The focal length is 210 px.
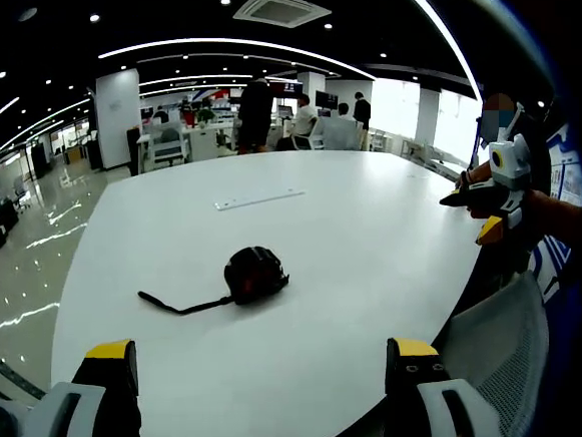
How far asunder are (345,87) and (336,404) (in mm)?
7782

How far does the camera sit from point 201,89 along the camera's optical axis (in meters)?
5.495

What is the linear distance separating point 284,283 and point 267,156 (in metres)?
0.892

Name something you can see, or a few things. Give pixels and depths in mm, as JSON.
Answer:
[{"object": "tape measure", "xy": [254, 274], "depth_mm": 292}]

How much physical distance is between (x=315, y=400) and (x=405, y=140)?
5.918 metres

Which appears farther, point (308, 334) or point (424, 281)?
point (424, 281)

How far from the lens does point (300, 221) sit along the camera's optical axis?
0.551 meters

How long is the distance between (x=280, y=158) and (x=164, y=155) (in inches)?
85.73

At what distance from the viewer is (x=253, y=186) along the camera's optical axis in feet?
2.395

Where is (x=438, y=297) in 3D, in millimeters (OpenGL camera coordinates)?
(317, -154, -349)

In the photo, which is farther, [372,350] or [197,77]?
[197,77]

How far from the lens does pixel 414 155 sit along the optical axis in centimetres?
456.0

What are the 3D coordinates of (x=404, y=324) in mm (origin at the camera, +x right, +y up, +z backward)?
(199, -172, -294)

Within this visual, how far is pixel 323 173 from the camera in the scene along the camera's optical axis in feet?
3.060

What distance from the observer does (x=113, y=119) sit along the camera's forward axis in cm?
321.2

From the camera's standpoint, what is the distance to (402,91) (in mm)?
4621

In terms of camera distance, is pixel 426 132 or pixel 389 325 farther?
pixel 426 132

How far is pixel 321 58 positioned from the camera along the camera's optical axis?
438.9 cm
